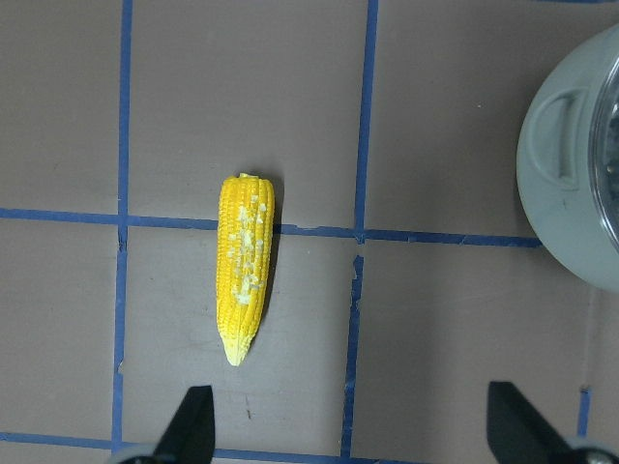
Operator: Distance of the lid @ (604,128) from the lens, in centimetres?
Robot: 30.5
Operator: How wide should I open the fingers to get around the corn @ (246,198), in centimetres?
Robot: 4.7
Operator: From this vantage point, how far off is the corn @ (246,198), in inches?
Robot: 15.8
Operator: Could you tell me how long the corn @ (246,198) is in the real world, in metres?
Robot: 0.183
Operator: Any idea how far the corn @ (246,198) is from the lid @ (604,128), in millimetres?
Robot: 279
